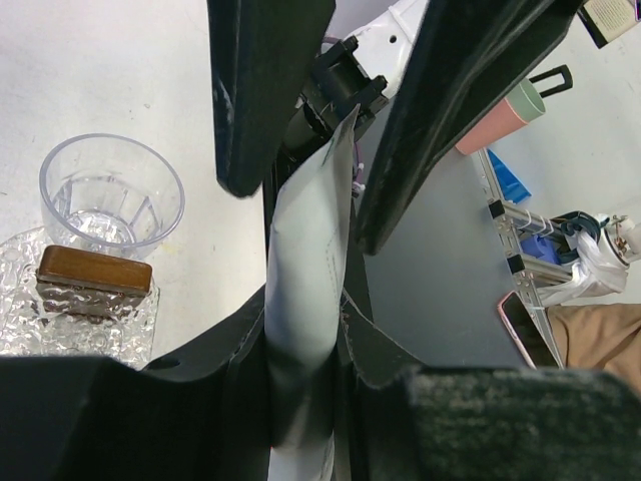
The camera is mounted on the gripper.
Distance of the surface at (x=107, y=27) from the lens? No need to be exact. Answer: 41 cm
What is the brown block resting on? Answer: A shiny, crinkled clear surface
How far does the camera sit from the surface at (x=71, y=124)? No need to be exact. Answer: 34 cm
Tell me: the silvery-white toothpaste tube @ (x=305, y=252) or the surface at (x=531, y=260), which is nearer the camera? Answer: The silvery-white toothpaste tube @ (x=305, y=252)
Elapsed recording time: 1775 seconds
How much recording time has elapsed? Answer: The elapsed recording time is 1775 seconds.
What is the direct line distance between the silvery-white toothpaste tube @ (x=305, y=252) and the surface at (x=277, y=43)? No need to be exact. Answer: 4 cm
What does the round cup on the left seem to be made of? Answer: Clear plastic
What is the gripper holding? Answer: The gripper is holding a long, silvery-white item that looks like a tube or packet.
